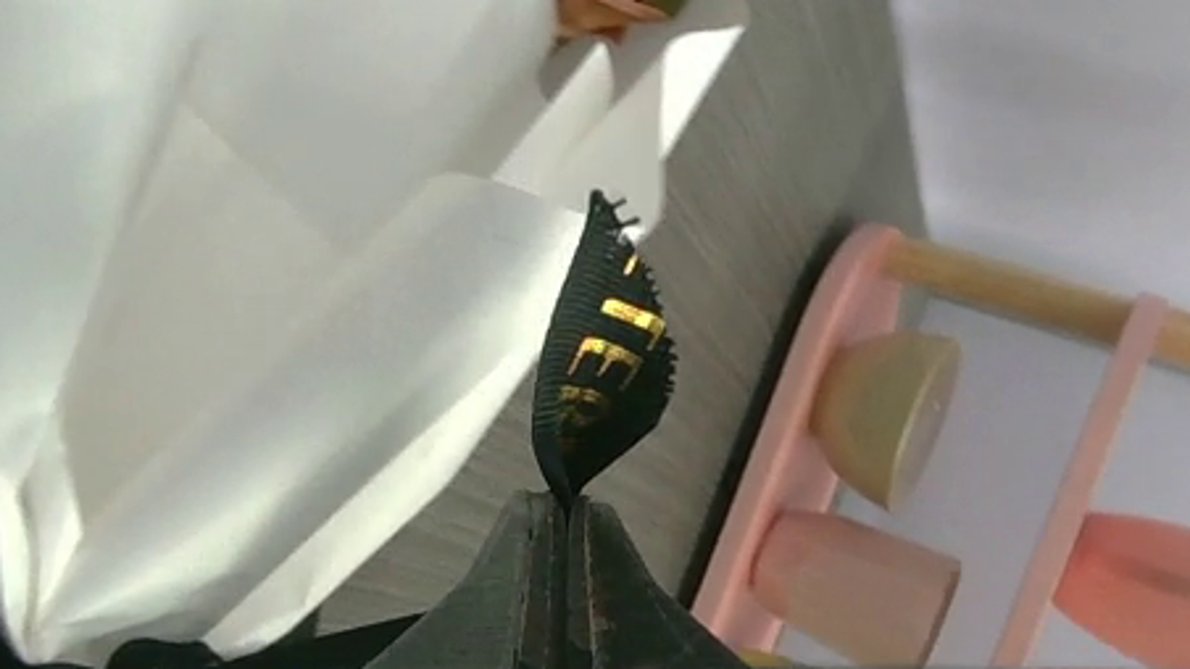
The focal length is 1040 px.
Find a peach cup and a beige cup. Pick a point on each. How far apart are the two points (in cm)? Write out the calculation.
Peach cup: pixel (854, 583), depth: about 60.8 cm
Beige cup: pixel (885, 412), depth: about 60.2 cm
Offset in the image plane: about 10.2 cm
Depth offset = 60.8 - 60.2 = 0.6 cm
Total distance = sqrt(offset in the image plane^2 + depth offset^2) = sqrt(10.2^2 + 0.6^2) = 10.2 cm
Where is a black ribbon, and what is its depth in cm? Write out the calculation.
Location: (598, 351)
Opposite edges: (545, 338), (674, 376)
Size in pixels = sqrt((674 - 545)^2 + (376 - 338)^2) = 134 px
Actual size: about 1.8 cm
Depth = focal length * actual size / size in pixels = 1040 * 1.8 / 134 = 14.0 cm
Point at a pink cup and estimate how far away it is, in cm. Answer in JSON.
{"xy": [1175, 604], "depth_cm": 52.3}
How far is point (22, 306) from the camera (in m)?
0.154
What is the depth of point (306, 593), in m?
0.212
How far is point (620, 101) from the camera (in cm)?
22.1
